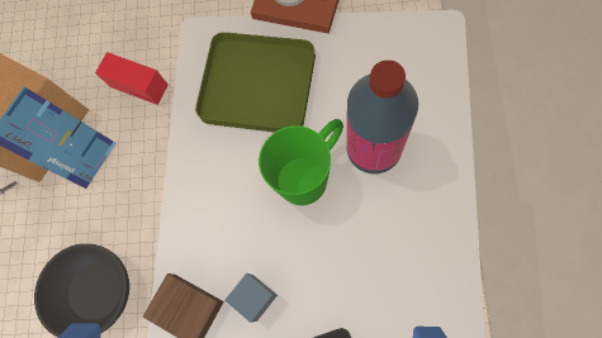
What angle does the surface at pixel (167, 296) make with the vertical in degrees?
90°
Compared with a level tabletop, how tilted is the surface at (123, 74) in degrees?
0°
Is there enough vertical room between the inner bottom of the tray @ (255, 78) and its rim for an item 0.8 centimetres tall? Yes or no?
Yes
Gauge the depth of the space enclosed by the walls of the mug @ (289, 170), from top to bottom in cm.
8.2 centimetres
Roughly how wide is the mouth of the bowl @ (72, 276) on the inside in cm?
10.4 centimetres
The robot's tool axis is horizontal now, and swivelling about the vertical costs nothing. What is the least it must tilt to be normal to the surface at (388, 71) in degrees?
90°
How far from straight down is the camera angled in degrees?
18°
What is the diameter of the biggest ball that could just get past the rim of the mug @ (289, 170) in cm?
7.4 centimetres
